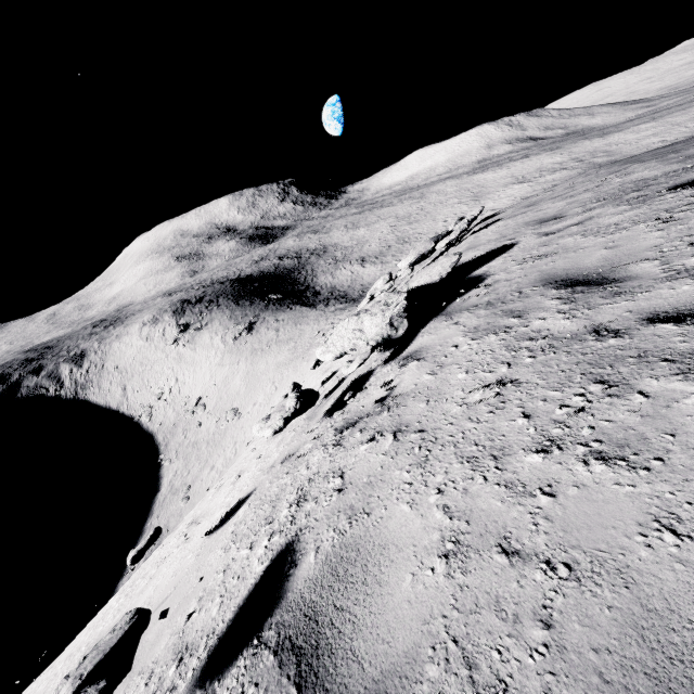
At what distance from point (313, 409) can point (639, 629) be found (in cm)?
559

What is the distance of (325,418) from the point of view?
5012mm

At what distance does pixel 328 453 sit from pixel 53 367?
7959 centimetres

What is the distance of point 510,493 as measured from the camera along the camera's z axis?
1.77 metres

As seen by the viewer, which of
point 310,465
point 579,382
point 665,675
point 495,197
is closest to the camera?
point 665,675

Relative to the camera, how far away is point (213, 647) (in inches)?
81.7

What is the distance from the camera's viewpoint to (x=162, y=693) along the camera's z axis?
2.08 m

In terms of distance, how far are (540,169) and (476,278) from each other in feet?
274

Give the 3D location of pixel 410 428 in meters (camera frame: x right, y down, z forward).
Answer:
(0.50, 0.64, 2.71)

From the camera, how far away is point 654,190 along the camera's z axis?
538cm

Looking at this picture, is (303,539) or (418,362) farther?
(418,362)

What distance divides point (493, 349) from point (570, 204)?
6.05 m

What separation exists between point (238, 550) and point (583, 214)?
23.9 feet

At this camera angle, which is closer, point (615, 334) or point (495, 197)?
point (615, 334)

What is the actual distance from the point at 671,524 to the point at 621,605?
0.39 m

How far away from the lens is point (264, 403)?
39.3m

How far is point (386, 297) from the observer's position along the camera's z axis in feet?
16.7

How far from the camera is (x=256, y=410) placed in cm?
3950

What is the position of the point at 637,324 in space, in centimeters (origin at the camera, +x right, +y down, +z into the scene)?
(213, -16, 255)

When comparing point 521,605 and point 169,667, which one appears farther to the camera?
point 169,667

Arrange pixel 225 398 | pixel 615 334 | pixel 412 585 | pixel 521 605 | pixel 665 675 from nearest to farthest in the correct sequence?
pixel 665 675 < pixel 521 605 < pixel 412 585 < pixel 615 334 < pixel 225 398

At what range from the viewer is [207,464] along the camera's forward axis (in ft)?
124

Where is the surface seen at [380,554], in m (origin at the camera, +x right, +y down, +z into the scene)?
(0.17, 1.08, 1.81)
